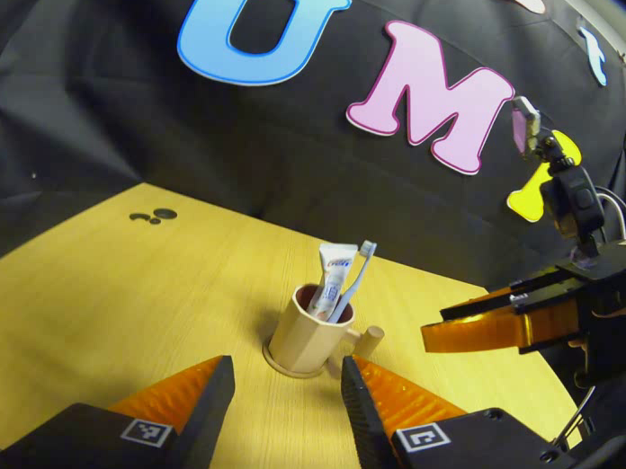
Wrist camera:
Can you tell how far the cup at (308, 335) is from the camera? 11.4 in
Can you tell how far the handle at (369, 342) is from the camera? 13.0 in
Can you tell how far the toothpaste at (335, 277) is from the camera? 11.0 in
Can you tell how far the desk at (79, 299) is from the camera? 10.6 in
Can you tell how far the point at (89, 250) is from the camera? 14.0 in
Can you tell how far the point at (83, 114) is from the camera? 17.4 in
